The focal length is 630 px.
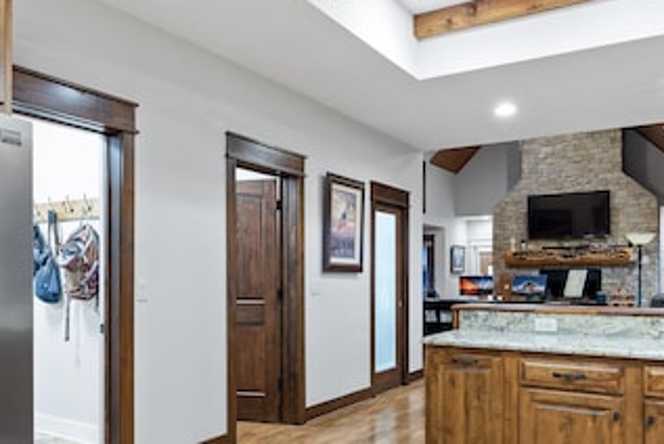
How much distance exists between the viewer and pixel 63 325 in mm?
4513

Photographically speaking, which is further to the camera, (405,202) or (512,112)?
(405,202)

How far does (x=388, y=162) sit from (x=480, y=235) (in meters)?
8.26

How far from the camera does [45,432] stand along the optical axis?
4.57 meters

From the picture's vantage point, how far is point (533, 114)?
589cm

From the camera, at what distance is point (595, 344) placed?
3.14 m

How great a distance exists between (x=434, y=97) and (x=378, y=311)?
2260 mm

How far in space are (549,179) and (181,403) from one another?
10.1 metres

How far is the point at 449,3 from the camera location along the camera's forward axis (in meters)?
4.53

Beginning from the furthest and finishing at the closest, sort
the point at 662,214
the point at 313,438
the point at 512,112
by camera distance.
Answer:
the point at 662,214
the point at 512,112
the point at 313,438

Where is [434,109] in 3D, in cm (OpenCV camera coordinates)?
(86, -94, 567)

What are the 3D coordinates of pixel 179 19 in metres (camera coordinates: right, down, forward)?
(-0.87, -1.12, 3.65)

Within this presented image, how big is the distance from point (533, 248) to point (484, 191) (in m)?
2.23

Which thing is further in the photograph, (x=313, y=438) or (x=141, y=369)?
(x=313, y=438)

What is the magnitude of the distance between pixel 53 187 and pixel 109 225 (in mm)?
1519

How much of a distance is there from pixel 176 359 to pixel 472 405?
1776 mm

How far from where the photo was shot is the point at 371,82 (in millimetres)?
4823

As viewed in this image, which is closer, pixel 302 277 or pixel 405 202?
pixel 302 277

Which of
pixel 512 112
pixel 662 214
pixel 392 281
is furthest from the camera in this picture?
pixel 662 214

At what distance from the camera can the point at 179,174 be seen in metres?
3.91

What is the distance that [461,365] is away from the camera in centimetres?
325

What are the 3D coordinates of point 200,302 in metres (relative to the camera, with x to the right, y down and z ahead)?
(-0.86, 0.53, 4.03)

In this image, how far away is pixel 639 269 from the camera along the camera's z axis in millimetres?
11488
